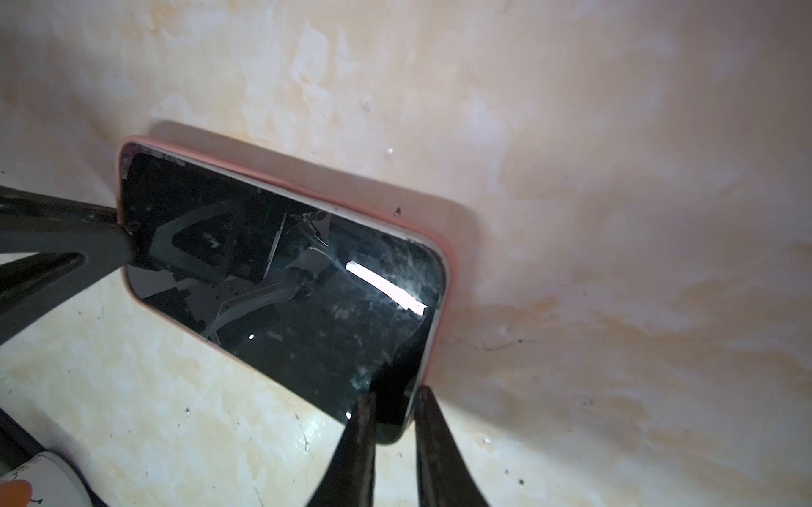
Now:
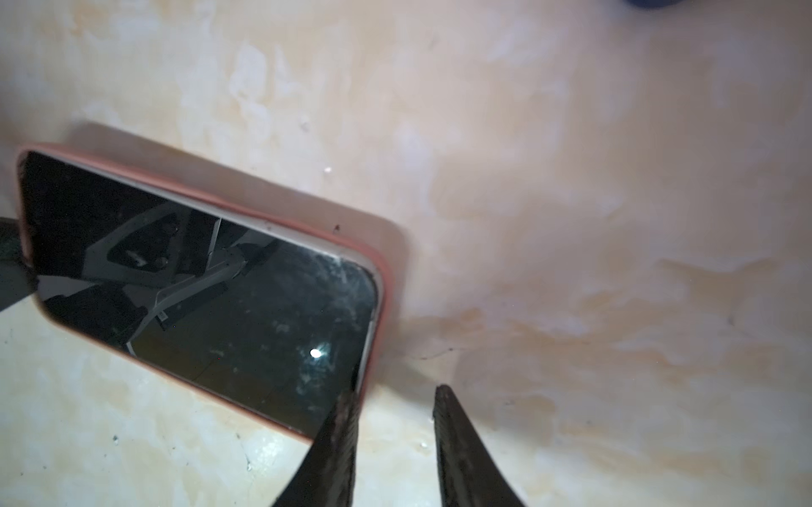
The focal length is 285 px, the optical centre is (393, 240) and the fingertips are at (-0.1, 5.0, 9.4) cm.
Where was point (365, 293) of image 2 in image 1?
[432, 277]
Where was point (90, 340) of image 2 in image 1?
[165, 318]
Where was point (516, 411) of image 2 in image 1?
[596, 412]
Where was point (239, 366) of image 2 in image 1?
[296, 352]
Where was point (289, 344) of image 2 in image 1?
[347, 332]
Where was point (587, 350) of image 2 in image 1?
[688, 348]
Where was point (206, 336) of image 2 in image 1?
[266, 319]
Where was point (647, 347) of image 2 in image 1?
[769, 347]
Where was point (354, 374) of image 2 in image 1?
[412, 365]
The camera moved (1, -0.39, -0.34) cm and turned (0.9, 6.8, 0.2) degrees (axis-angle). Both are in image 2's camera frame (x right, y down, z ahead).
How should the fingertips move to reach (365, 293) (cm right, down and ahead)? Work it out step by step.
Same point in image 1: (432, 277)
Lens distortion: small
Corrected for the turn = (432, 277) rotated by (-0.9, -6.8, -0.2) degrees = (398, 281)
Shift in x = 398 - 365 = 33 px
Pixels from centre = 398 - 393 = 5 px
Depth = (focal length × move right - pixels from centre × move ahead) / shift = (285 × 1 - 5 × (-0.34)) / 33 = (285 - (-1.7)) / 33 = 286.7 / 33 = 8.7 cm
Right of the camera = (x - centre x) × depth / focal length = (365 - 393) × 8.7 / 285 = -0.9 cm
Down from the camera = (y - centre y) × depth / focal length = (293 - 240) × 8.7 / 285 = 1.6 cm
Offset = (right, down, depth) - fingertips = (-0.9, 1.6, 8.7) - (-0.1, 5.0, 9.4) = (-0.8, -3.4, -0.7) cm
Is that point where the fingertips would close? no
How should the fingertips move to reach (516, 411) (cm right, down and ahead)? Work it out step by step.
Same point in image 1: (596, 412)
Lens distortion: small
Corrected for the turn = (596, 412) rotated by (-0.9, -6.8, -0.2) degrees = (551, 405)
Shift in x = 551 - 516 = 35 px
Pixels from centre = 551 - 393 = 158 px
Depth = (focal length × move right - pixels from centre × move ahead) / shift = (285 × 1 - 158 × (-0.34)) / 35 = (285 - (-53.72)) / 35 = 338.72 / 35 = 9.7 cm
Right of the camera ≈ 4.2 cm
Down from the camera ≈ 5.5 cm
Offset = (right, down, depth) - fingertips = (4.2, 5.5, 9.7) - (-0.1, 5.0, 9.4) = (4.3, 0.5, 0.3) cm
Is that point where the fingertips would close? maybe
